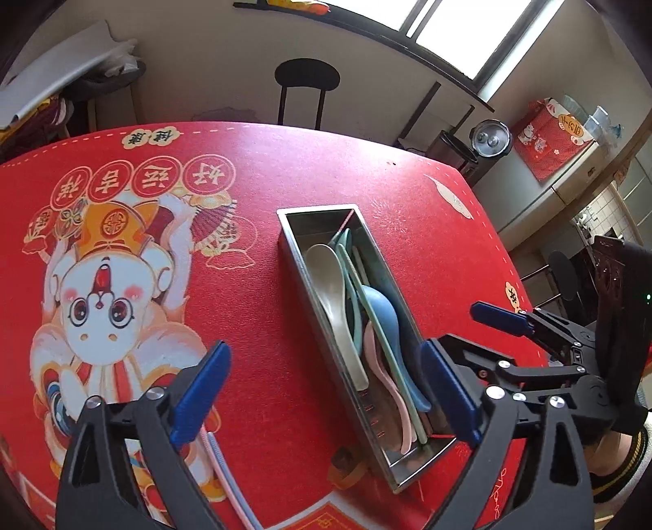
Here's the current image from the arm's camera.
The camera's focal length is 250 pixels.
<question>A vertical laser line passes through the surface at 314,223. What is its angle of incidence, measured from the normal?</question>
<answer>78°</answer>
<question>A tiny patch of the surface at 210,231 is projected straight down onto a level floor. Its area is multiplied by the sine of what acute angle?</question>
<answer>90°</answer>
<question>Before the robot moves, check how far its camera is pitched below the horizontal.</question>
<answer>53°</answer>
